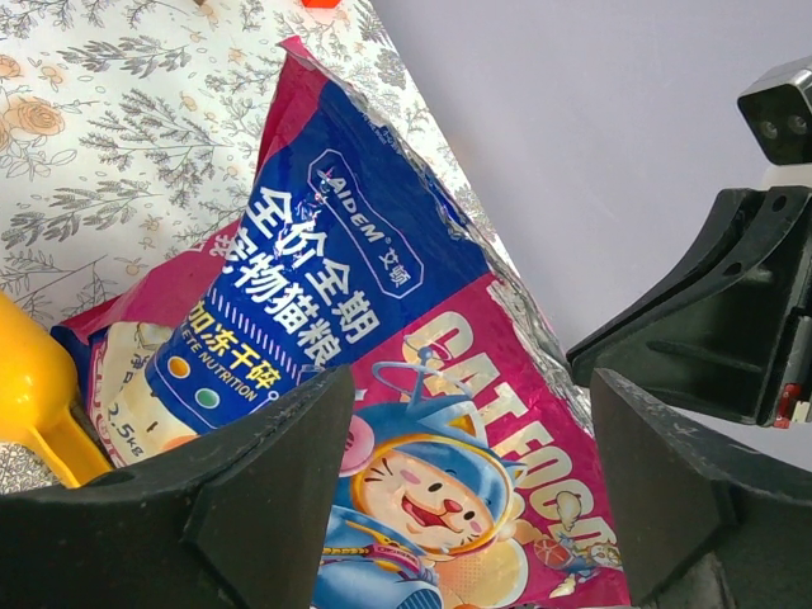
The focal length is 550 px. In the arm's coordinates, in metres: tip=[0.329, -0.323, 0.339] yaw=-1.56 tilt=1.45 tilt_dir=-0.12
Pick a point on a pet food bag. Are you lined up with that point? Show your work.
Pet food bag: pixel (353, 275)
Where the gripper would land if lowered straight down: (98, 511)
Error right in the image ≈ 0.015 m
Error up in the image ≈ 0.080 m
Image right, in the arm's axes = (cos(yaw), sin(yaw)) = (cos(-1.56), sin(-1.56)) = (0.011, -1.000)
Image up, in the arm's axes = (-sin(yaw), cos(yaw)) = (1.000, 0.011)
Move = error right · image right + error up · image up = 0.015 · (0.011, -1.000) + 0.080 · (1.000, 0.011) = (0.080, -0.014) m
New position = tip + move = (0.329, -0.323) + (0.080, -0.014) = (0.409, -0.337) m
Length of the move = √(0.080² + (-0.014)²) = 0.081 m
Lined up (within 0.02 m)? 0.081 ≥ 0.02, so no
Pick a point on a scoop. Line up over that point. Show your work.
Scoop: pixel (5, 368)
Where the gripper would land if lowered straight down: (98, 511)
Error right in the image ≈ -0.076 m
Error up in the image ≈ 0.062 m
Image right, in the arm's axes = (cos(yaw), sin(yaw)) = (cos(-1.56), sin(-1.56)) = (0.011, -1.000)
Image up, in the arm's axes = (-sin(yaw), cos(yaw)) = (1.000, 0.011)
Move = error right · image right + error up · image up = -0.076 · (0.011, -1.000) + 0.062 · (1.000, 0.011) = (0.061, 0.077) m
New position = tip + move = (0.329, -0.323) + (0.061, 0.077) = (0.390, -0.246) m
Length of the move = √(0.061² + 0.077²) = 0.098 m
Lined up to begin with (within 0.02 m)? 0.098 ≥ 0.02, so no
